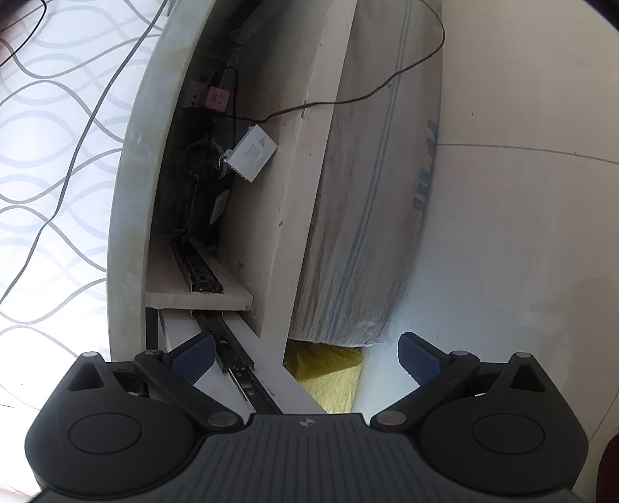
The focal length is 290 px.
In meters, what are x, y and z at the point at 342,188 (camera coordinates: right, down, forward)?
(0.039, -0.089, 0.311)

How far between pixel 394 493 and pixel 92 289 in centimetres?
63.9

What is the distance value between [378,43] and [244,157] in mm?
241

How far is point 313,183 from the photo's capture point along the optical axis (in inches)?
10.31

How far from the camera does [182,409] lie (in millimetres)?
61

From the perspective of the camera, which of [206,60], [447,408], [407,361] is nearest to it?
[447,408]

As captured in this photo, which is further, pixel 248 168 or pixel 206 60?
pixel 206 60

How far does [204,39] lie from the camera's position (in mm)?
436

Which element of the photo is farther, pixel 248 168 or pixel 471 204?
pixel 471 204

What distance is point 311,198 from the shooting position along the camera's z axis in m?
0.266

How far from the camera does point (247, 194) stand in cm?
32.7

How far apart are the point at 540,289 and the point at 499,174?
0.498 feet

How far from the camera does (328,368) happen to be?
45.1cm

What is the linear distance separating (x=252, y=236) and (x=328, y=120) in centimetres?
14.4

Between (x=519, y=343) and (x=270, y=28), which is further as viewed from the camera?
(x=270, y=28)

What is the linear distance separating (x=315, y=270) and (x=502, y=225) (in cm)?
23.8

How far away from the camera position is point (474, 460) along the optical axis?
40 mm

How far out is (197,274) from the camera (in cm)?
29.3

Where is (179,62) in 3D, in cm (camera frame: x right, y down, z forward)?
(-10.0, -16.1, 16.8)

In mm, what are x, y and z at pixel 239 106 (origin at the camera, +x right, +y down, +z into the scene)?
(-107, -255, 397)

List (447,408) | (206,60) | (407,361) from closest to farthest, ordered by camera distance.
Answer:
1. (447,408)
2. (407,361)
3. (206,60)

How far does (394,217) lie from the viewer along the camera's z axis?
1.186ft

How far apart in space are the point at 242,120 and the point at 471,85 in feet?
1.131
